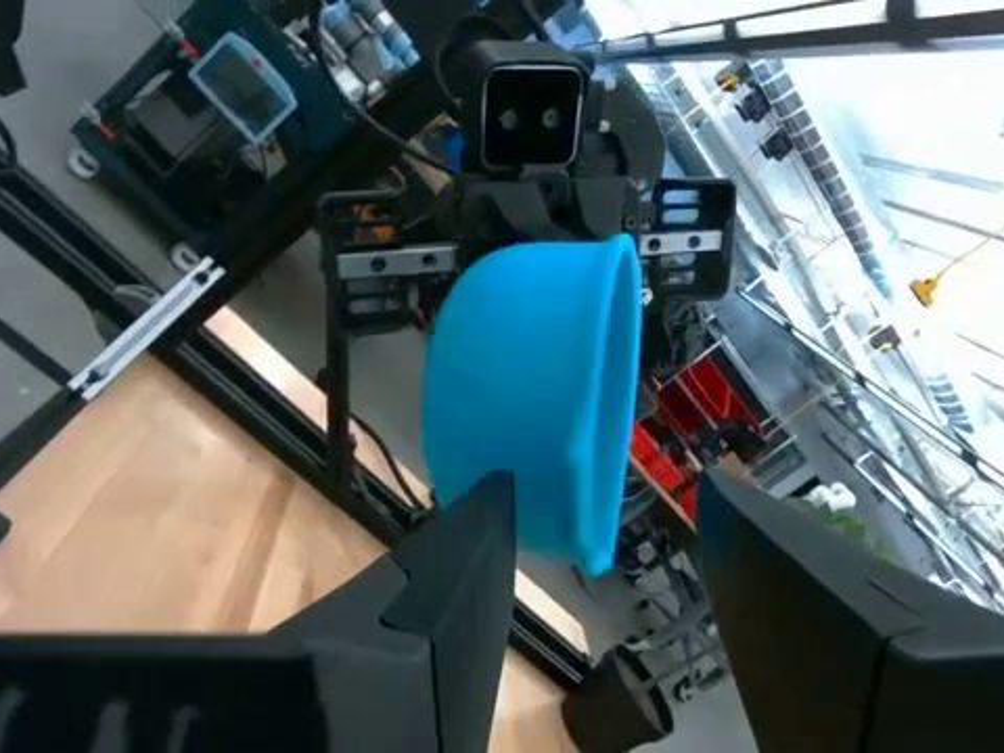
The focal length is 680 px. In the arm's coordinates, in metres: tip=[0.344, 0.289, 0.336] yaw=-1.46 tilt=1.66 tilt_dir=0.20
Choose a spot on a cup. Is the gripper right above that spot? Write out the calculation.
Cup: pixel (526, 388)
Going straight down, the gripper lands: below the image
Error right in the image: about -0.020 m
Error up in the image: about 0.011 m
Image right, in the arm's axes = (cos(yaw), sin(yaw)) = (cos(-1.46), sin(-1.46)) = (0.111, -0.994)
Image up, in the arm's axes = (-sin(yaw), cos(yaw)) = (0.994, 0.111)
Move = error right * image right + error up * image up = -0.020 * (0.111, -0.994) + 0.011 * (0.994, 0.111) = (0.009, 0.021) m
Target = tip + move = (0.344, 0.289) + (0.009, 0.021) = (0.353, 0.310) m
Distance to move = sqrt(0.009^2 + 0.021^2) = 0.023 m
Lined up (within 0.02 m)? 0.023 >= 0.02, so no
